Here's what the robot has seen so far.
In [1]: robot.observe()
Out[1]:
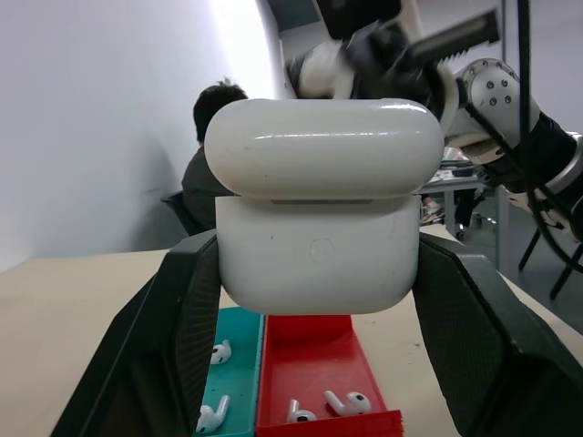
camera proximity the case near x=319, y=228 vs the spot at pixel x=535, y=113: the case near x=319, y=228
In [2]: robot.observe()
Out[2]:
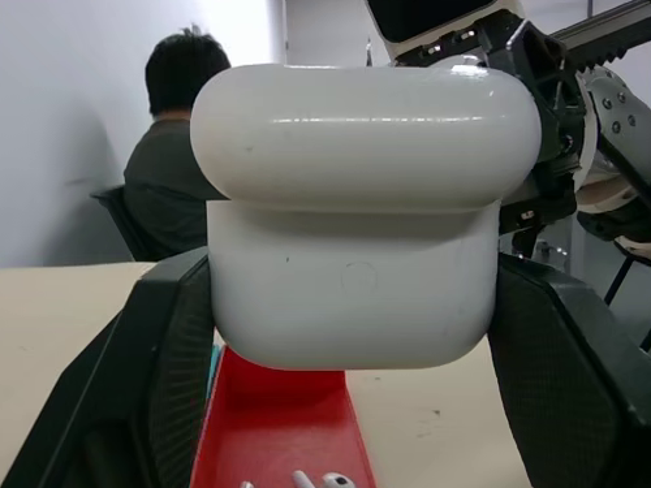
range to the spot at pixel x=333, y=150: 72 millimetres
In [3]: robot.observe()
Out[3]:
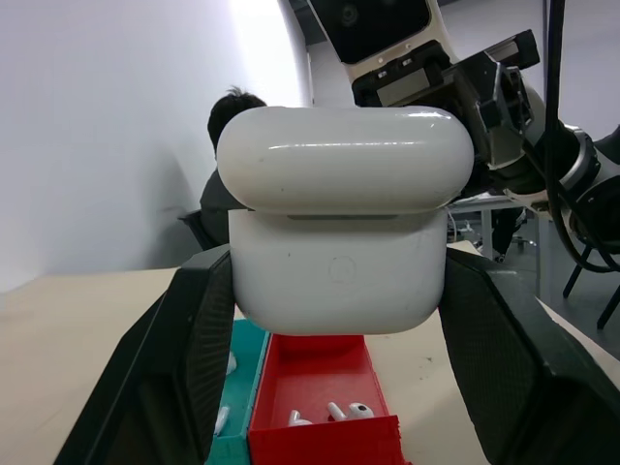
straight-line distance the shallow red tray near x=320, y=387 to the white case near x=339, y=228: 228 millimetres
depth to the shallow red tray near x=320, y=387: 279 millimetres
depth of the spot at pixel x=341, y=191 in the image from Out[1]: 78 millimetres
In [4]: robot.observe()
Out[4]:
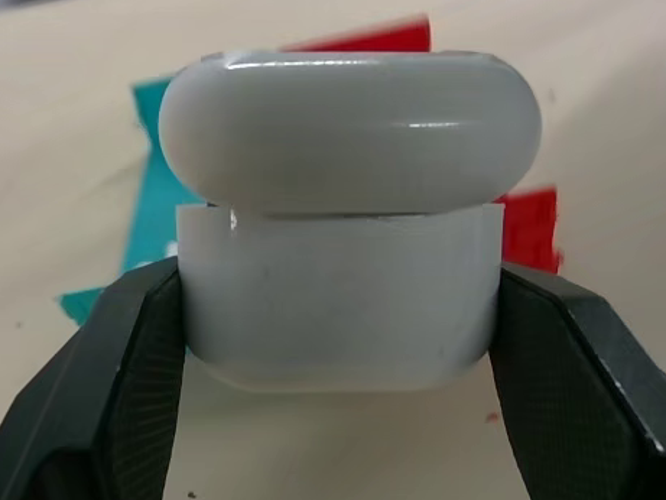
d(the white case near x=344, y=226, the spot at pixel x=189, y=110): 27 millimetres
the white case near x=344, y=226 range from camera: 81 millimetres
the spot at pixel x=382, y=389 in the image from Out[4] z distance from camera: 87 millimetres
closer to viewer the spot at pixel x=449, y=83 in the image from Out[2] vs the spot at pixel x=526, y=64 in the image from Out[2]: the spot at pixel x=449, y=83 in the image from Out[2]
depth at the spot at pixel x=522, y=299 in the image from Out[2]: 82 millimetres
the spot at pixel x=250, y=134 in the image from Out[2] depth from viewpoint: 71 millimetres
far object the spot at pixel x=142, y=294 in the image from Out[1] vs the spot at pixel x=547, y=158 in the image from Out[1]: the spot at pixel x=547, y=158 in the image from Out[1]
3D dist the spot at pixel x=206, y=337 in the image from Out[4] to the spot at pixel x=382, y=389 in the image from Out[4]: 28 millimetres
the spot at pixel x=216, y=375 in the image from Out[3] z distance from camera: 76 millimetres
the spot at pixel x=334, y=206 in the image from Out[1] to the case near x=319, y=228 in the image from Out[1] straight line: 6 millimetres
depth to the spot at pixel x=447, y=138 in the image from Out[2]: 72 millimetres
